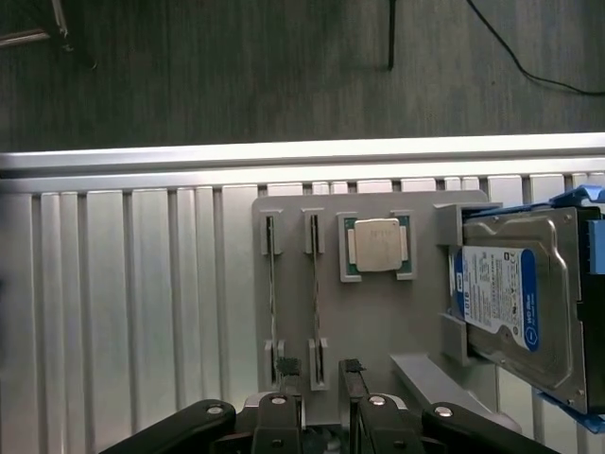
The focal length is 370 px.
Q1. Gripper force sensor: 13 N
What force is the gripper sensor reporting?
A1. The gripper force sensor reports 13 N.

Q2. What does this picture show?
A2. A black gripper is over a grey fixture holding computer parts, including a processor and a hard drive, on a ribbed metal table above a dark floor.

Q3. How far is the surface at (73,135) to the blue-labelled hard drive at (515,302)? Tell me briefly.
A3. About 128.5 cm.

Q4. Can you estimate how far the surface at (135,386) is from the surface at (176,237)? Tell me briefly.
A4. Somewhere around 13.5 cm.

Q5. what's the real distance the CPU chip at (376,245) to the grey holder at (378,331)
Tell me briefly.
A5. Looks like 7.6 cm.

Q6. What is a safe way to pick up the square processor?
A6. Grip it gently by its edges and lift it straight up, without touching the contacts underneath.

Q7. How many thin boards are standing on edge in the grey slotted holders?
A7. Two

